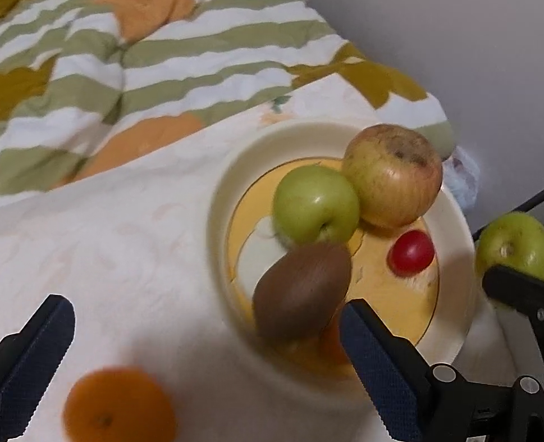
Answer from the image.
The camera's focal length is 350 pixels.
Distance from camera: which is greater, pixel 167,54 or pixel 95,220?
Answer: Pixel 167,54, it's more distant.
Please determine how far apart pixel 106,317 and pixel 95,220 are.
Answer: Looks like 68 millimeters.
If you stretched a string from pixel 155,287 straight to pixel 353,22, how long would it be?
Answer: About 921 millimeters.
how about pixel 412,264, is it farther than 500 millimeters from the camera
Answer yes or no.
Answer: No.
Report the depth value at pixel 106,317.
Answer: The camera is 185 millimeters from pixel 106,317.
